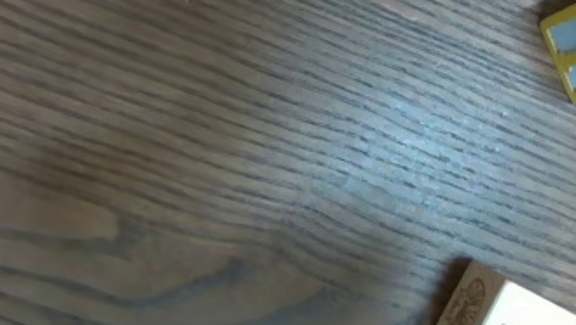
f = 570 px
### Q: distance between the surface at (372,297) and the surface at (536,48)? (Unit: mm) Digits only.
100

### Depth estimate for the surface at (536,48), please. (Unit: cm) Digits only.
18.3

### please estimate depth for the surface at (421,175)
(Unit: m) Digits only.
0.183

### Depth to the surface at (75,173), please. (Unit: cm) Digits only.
18.0

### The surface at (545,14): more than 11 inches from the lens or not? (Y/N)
N

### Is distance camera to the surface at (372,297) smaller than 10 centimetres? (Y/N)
N

